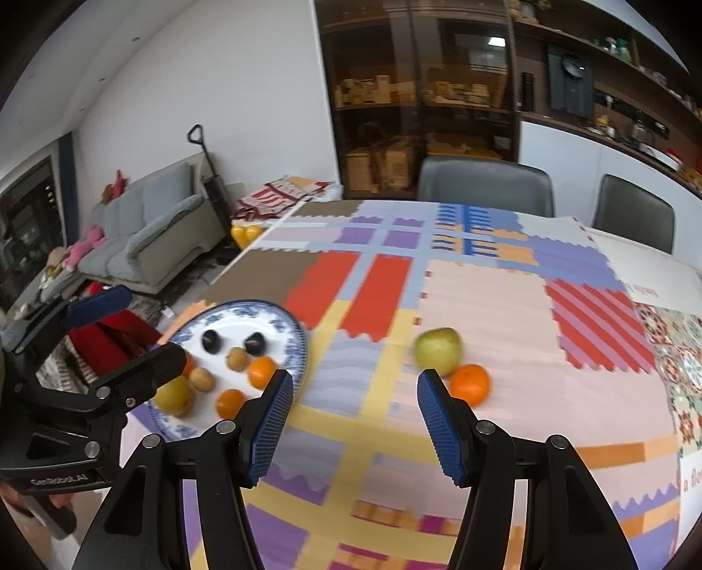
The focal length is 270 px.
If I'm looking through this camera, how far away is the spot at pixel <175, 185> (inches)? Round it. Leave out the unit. 67
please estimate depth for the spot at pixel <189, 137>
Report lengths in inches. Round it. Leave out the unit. 51
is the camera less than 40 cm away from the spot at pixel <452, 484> Yes
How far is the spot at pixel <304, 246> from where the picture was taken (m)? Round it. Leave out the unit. 0.50
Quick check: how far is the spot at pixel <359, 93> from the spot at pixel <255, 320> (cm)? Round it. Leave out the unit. 127
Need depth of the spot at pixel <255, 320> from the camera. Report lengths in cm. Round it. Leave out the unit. 34
